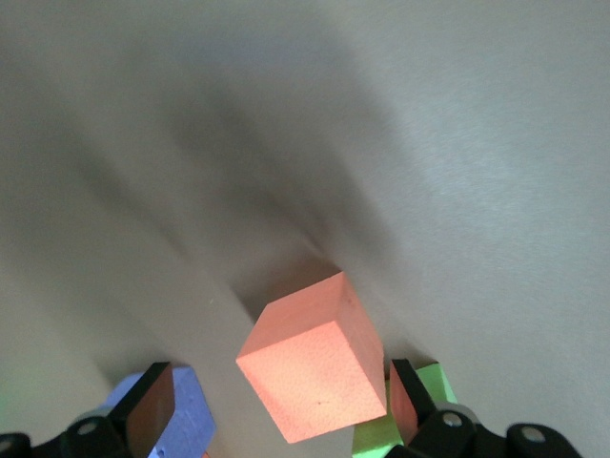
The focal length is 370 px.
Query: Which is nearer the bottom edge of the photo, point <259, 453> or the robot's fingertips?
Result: point <259, 453>
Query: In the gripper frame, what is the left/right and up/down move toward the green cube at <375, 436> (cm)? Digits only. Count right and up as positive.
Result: +5.0, -6.3
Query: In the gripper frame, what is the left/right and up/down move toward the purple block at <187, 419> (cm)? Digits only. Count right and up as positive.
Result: -7.3, -8.4
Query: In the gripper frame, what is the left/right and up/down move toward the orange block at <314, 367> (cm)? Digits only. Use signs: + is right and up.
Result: +1.5, -1.5
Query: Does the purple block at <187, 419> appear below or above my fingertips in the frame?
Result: below
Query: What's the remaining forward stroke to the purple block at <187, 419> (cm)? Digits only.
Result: 8.6
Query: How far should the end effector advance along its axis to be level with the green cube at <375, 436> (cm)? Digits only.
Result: 3.9
